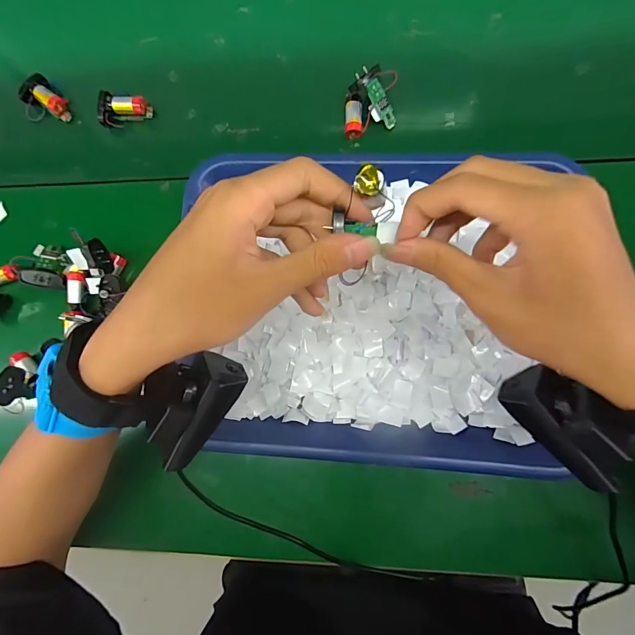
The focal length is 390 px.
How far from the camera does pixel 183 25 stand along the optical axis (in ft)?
1.320

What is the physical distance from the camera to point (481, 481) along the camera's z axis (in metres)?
0.308

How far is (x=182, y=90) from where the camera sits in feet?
1.295

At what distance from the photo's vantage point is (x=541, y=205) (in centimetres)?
15.6

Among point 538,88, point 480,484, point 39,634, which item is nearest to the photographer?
point 39,634

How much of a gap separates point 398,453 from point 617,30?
43.3 cm

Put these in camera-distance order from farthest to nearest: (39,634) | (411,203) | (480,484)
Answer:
1. (480,484)
2. (39,634)
3. (411,203)

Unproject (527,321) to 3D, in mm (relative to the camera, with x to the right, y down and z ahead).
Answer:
(98, 2, 180)

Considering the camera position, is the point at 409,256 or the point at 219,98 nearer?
the point at 409,256

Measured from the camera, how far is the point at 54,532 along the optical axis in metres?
0.276

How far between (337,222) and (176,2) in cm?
38.3

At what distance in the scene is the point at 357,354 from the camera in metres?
0.322

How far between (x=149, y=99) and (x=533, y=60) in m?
0.379

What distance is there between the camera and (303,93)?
383mm

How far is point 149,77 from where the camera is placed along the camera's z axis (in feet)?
1.312

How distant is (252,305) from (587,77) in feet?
1.286

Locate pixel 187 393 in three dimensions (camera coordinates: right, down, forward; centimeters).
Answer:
(-7.0, 4.1, 20.9)

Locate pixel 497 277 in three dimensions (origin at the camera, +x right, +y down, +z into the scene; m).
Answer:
(0.086, -0.019, 0.185)

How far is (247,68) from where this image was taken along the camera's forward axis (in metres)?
0.389

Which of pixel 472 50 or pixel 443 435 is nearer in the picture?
pixel 443 435

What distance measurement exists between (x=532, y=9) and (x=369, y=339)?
35.3cm

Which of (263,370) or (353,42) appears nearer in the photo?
(263,370)

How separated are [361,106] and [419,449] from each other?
12.19 inches
